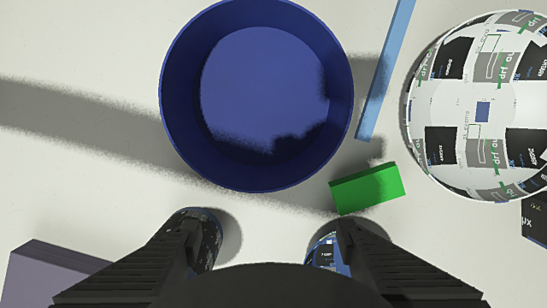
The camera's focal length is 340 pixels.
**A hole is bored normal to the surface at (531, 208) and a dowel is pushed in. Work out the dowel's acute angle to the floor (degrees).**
0

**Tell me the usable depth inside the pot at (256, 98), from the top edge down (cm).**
8.9

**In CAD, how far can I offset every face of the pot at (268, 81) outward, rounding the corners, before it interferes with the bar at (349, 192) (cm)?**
4.3

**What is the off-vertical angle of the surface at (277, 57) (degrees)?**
90

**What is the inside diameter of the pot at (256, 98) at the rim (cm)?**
15.7

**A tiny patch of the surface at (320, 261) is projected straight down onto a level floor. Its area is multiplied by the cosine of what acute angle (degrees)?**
1

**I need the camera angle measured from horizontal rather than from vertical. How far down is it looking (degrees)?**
81

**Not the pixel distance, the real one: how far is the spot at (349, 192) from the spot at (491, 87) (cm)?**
19.1

